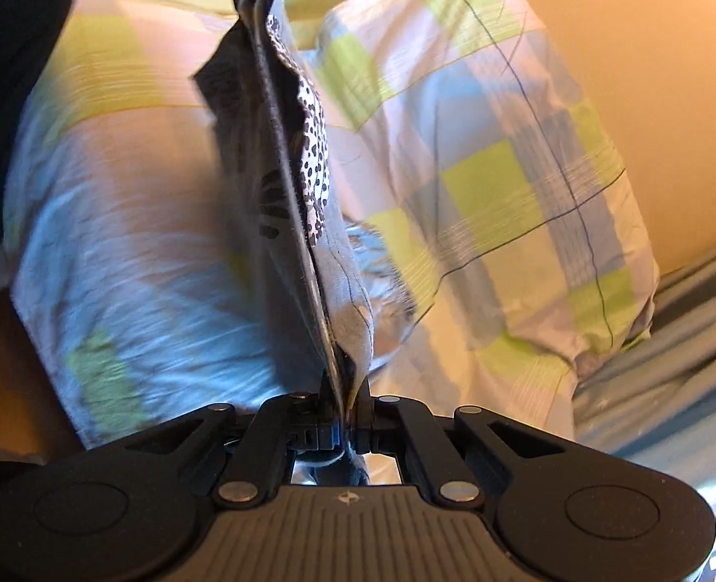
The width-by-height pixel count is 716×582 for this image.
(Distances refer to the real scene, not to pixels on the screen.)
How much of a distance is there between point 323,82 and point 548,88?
1.422 feet

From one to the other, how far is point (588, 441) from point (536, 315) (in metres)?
0.277

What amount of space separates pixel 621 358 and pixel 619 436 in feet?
0.712

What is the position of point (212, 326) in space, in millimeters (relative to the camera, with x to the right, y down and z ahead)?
(-110, 27, 268)

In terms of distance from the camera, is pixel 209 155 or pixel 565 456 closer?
pixel 565 456

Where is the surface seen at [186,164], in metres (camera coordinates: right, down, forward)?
(-0.153, -0.115, 0.297)

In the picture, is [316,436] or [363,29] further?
[363,29]

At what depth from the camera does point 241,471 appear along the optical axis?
0.060 m

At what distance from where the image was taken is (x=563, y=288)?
666 mm

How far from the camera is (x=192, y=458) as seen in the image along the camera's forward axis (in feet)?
0.203

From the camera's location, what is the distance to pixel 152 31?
1.031 ft

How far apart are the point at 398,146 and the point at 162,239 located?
0.503m

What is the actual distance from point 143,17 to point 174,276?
0.357 metres

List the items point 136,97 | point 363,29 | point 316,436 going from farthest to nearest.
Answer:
point 363,29 → point 136,97 → point 316,436

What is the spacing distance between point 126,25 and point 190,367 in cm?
38.9

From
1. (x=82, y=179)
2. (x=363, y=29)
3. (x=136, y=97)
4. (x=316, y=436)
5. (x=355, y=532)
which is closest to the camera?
(x=355, y=532)

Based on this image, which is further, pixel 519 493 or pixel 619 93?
pixel 619 93

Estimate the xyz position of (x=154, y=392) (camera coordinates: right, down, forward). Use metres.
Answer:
(-0.151, 0.075, 0.239)

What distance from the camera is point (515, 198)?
25.09 inches

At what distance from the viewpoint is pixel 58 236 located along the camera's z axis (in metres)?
0.235

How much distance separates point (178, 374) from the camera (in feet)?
0.807

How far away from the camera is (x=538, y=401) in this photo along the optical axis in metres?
0.544

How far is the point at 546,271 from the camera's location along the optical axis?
0.666m
